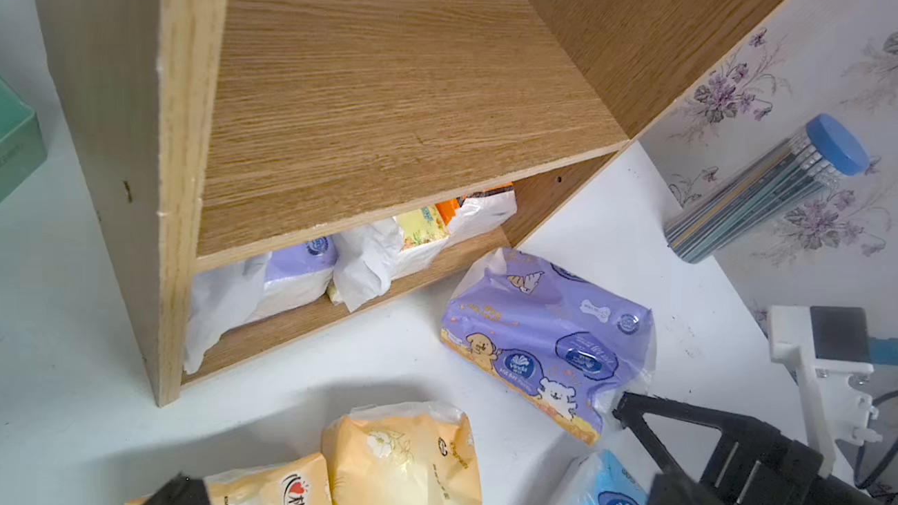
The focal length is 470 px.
How wide must the gripper open to fit around the purple pack @ <557, 336> (centimetres)? Leave out the unit.

9.1

So how long's the purple pack @ <557, 336> (centimetres)? Leave out the unit.

13.2

